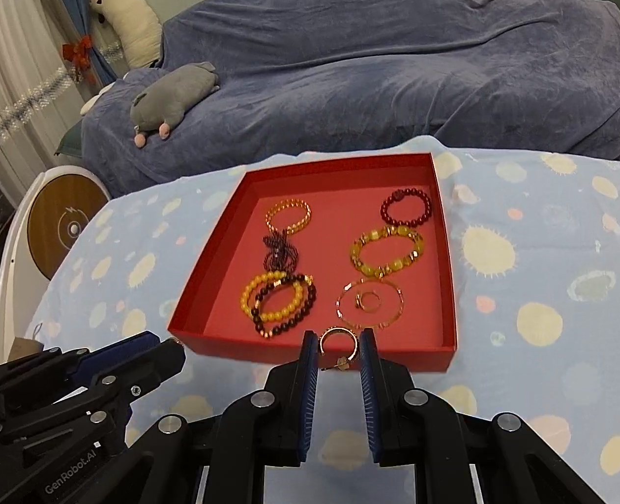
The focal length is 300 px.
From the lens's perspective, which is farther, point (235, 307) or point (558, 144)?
point (558, 144)

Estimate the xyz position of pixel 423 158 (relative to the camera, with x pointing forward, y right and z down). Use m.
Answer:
(0.328, 0.130, -0.112)

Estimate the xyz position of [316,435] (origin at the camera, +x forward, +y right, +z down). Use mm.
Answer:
(205, 3, 141)

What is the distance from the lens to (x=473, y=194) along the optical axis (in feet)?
1.052

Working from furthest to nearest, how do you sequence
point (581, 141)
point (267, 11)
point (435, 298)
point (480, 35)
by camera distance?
point (267, 11) → point (480, 35) → point (581, 141) → point (435, 298)

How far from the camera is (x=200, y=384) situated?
0.855ft

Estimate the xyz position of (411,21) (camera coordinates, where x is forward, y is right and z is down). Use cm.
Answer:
(85.2, 34.9, -86.9)

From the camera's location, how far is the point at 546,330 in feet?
0.648

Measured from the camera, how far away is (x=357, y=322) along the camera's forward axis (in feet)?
0.859

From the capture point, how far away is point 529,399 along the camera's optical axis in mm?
168

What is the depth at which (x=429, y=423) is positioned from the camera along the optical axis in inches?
2.48

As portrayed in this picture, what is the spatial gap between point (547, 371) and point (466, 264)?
0.129m

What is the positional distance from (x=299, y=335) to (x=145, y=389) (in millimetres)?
170

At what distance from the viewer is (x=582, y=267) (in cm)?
21.8

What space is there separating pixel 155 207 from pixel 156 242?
4.64 inches

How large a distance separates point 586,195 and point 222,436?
0.454 metres

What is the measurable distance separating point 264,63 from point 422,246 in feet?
3.949

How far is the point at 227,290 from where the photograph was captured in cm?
32.8

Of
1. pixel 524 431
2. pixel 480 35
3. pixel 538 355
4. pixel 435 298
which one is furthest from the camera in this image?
pixel 480 35

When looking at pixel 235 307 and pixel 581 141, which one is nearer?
pixel 235 307

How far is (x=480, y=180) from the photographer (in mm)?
338

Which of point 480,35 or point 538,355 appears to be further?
point 480,35

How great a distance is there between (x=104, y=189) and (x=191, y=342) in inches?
48.15
